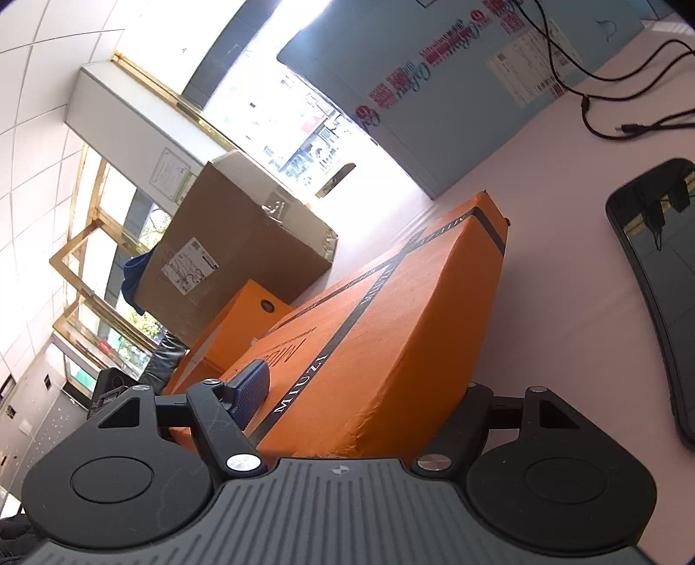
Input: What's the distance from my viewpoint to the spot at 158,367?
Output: roughly 210.0 cm
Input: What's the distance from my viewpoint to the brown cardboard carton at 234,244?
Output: roughly 57.5 cm
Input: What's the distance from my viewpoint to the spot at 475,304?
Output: roughly 11.9 cm
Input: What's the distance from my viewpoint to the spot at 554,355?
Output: roughly 15.4 cm
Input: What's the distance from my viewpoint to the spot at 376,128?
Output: roughly 37.9 cm
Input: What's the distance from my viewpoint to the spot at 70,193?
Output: roughly 240.2 cm
